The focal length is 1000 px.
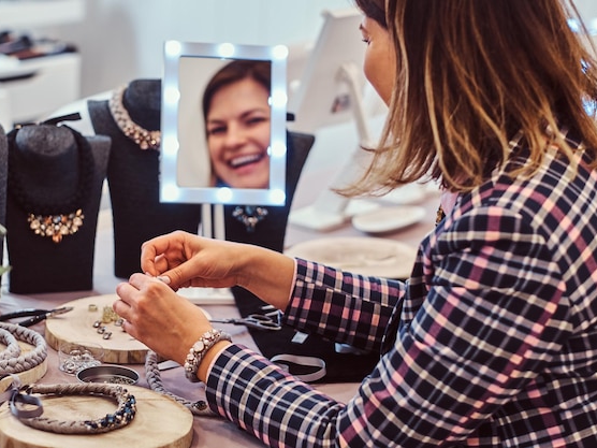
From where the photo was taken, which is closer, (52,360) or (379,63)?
(379,63)

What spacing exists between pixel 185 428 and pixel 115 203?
1.91 ft

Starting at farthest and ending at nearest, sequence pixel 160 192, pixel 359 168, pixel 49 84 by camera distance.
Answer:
pixel 49 84 → pixel 359 168 → pixel 160 192

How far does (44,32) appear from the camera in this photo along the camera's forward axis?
4568mm

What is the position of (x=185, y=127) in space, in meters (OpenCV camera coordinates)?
(-0.17, -0.14, 1.46)

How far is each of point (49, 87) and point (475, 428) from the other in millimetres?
3135

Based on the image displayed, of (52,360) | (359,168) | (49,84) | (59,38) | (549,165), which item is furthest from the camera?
(59,38)

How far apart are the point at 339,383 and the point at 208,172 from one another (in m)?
0.40

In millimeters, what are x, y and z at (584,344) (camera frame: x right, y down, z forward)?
(261, 110, 918)

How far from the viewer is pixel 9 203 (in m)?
1.39

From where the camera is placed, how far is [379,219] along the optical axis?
1.94m

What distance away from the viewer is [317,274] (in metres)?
1.26

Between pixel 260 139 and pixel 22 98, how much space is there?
7.88ft

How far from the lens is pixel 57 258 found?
145cm

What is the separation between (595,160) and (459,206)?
0.47 ft

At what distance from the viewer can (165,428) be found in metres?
1.02

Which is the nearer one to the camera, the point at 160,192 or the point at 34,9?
the point at 160,192

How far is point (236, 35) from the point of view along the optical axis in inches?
159

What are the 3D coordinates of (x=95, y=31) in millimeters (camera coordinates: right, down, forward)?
(-917, -866, 4516)

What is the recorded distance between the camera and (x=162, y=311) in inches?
42.0

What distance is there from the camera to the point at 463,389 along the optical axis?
2.91 ft

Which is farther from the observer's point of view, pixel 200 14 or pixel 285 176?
pixel 200 14

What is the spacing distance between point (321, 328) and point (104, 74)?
3.48 meters
